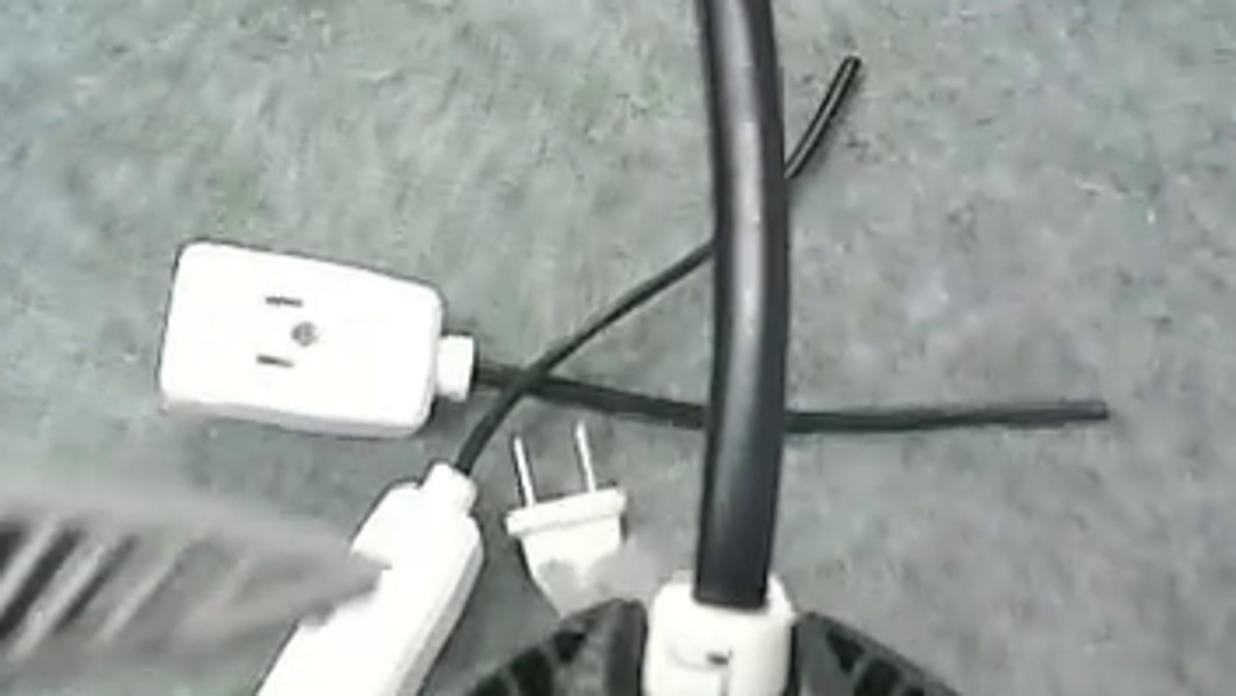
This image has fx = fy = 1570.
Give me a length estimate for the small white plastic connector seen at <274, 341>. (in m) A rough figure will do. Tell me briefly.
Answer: It's about 0.06 metres long.
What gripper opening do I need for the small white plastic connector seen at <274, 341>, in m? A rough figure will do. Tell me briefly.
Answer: It measures about 0.03 metres.
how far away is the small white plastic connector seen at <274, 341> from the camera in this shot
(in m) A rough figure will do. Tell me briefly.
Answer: It's about 0.30 metres away.
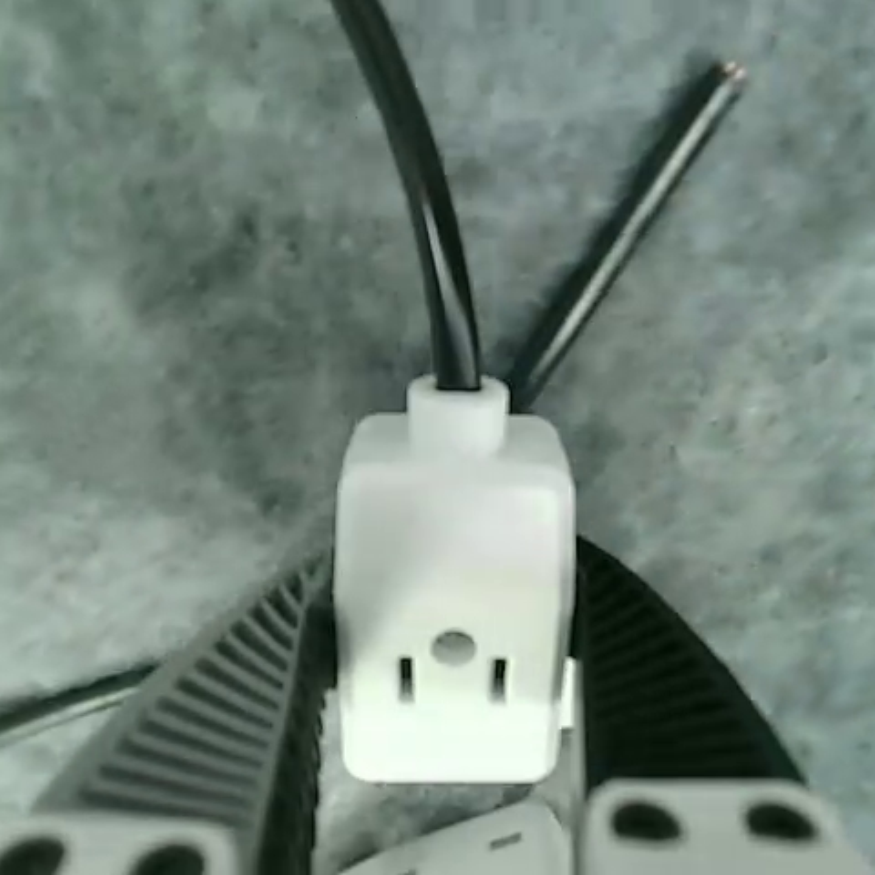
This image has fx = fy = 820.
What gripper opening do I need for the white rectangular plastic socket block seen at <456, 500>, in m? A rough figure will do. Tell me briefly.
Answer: It measures about 0.03 metres.
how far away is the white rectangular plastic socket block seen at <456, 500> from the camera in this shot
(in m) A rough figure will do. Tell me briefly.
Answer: It's about 0.10 metres away.
